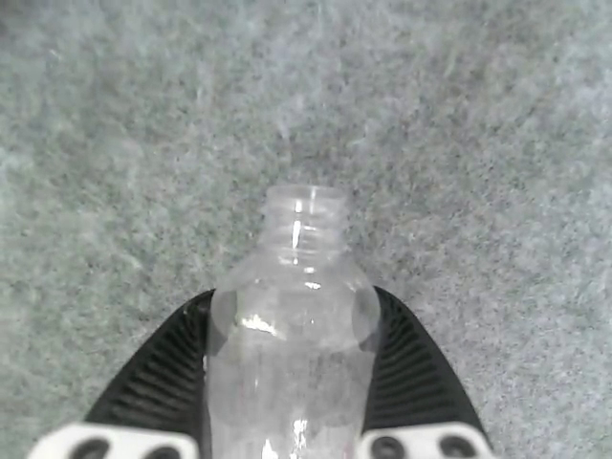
Prompt: How far from the camera would you say the surface at [125, 252] is? Answer in centimeters. Roughly is fine.
Response: 13 cm

Prompt: Is the surface at [483, 90] out past 30 cm from the camera?
Response: No

Prompt: How much distance lies between the surface at [366, 183] and the surface at [305, 238], point to point? Answer in centimeters. Roughly is fine.
Response: 3 cm

Prompt: From where this photo was taken, how far away is the surface at [76, 363]? Answer in centimeters. Roughly is fine.
Response: 14 cm

